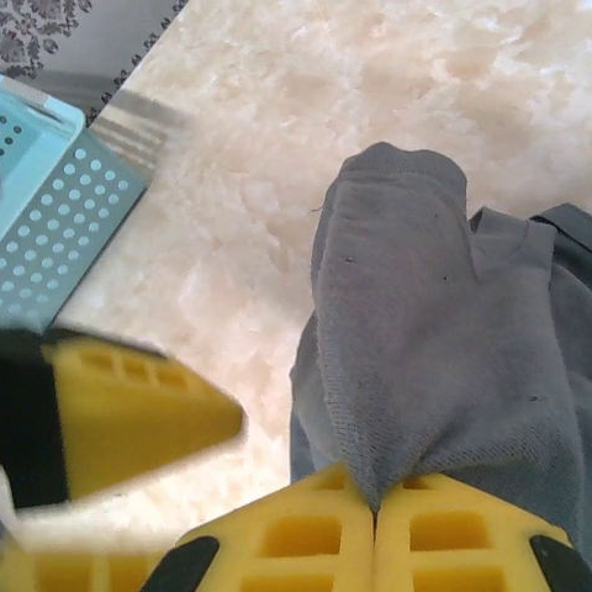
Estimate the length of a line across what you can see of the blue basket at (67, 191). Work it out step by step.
True size ~ 17.6 cm
Edge pixels: (59, 101), (59, 311)
Apparent size = 311 - 101 = 210 px
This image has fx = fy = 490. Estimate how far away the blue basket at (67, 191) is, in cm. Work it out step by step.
Depth = focal length * true size / apparent size = 490 * 17.6 / 210 = 41.1 cm
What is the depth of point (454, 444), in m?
0.091
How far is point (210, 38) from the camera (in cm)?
50.0
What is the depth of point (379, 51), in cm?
42.1
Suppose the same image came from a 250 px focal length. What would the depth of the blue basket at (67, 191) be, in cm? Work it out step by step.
Depth = focal length * true size / apparent size = 250 * 17.6 / 210 = 21.0 cm
